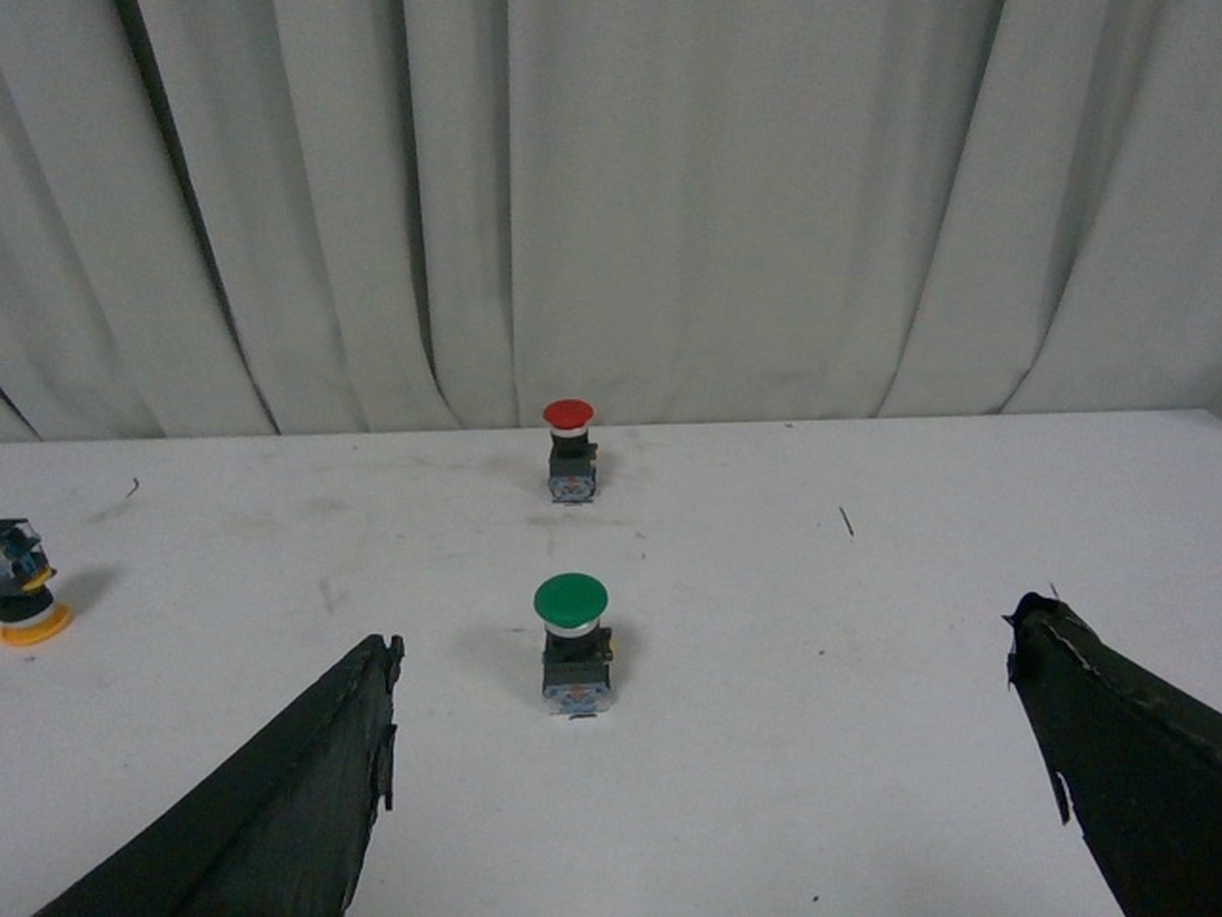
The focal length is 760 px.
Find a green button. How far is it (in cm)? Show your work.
Pixel: (569, 600)
Endpoints: (535, 600), (606, 600)
Size in pixels = 606 - 535 = 71 px
True size ~ 3.7 cm
Depth = focal length * true size / size in pixels = 760 * 3.7 / 71 = 39.6 cm
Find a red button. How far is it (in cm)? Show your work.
Pixel: (566, 415)
Endpoints: (545, 414), (592, 414)
Size in pixels = 592 - 545 = 47 px
True size ~ 3.6 cm
Depth = focal length * true size / size in pixels = 760 * 3.6 / 47 = 58.2 cm
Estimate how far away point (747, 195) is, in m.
0.586
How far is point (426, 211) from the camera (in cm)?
58.9
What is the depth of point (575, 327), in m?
0.652
